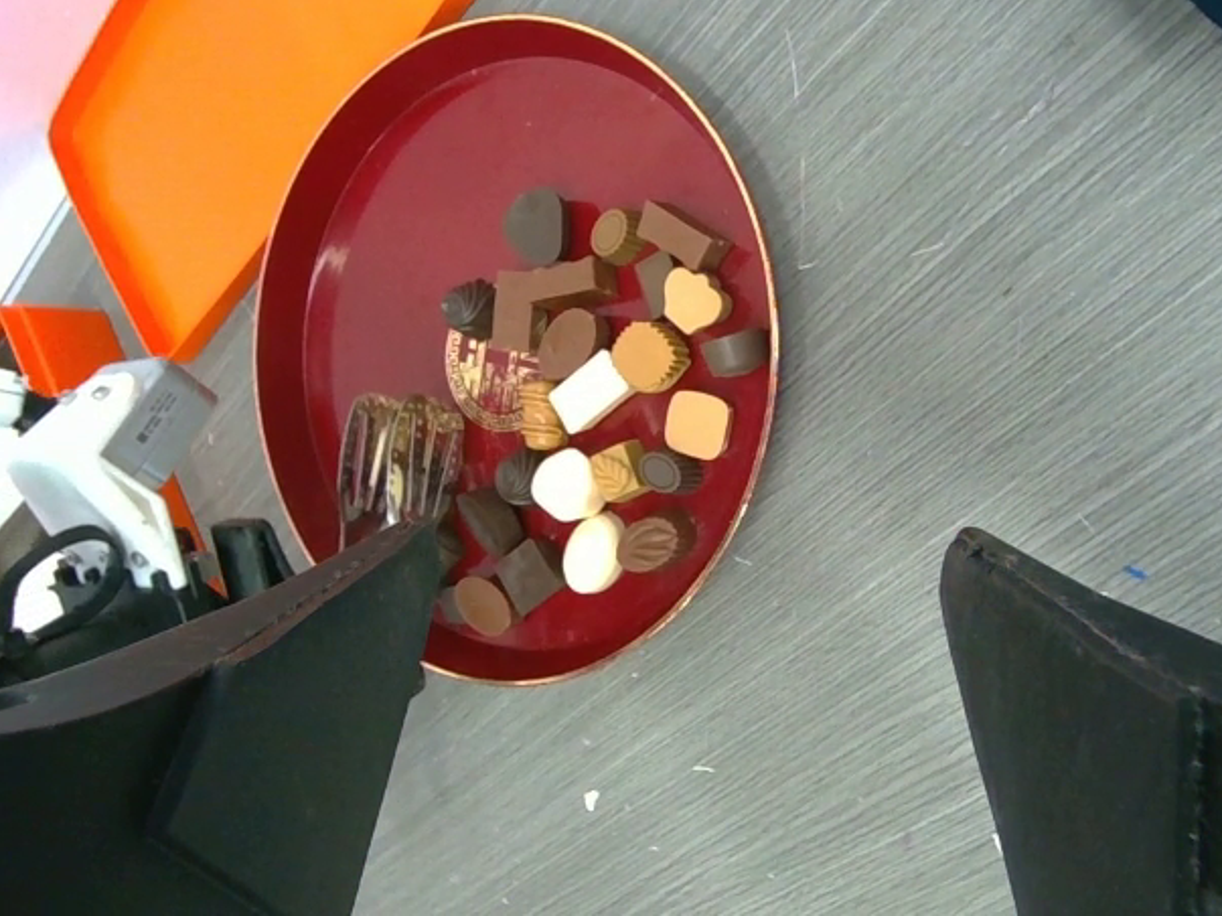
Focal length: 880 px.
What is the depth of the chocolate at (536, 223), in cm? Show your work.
Physical size ≈ 3.2 cm
Edges: (536, 191), (536, 264)
Apparent size = 264 - 191 = 73 px
Distance = focal length * physical size / apparent size = 880 * 3.2 / 73 = 38.6 cm
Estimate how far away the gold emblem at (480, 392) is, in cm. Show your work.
Physical size ≈ 3.6 cm
Edges: (472, 418), (494, 348)
Apparent size = sqrt((494 - 472)^2 + (418 - 348)^2) = 73 px
Distance = focal length * physical size / apparent size = 880 * 3.6 / 73 = 43.4 cm
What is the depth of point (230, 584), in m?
0.300
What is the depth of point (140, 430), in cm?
28.0
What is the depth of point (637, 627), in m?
0.380
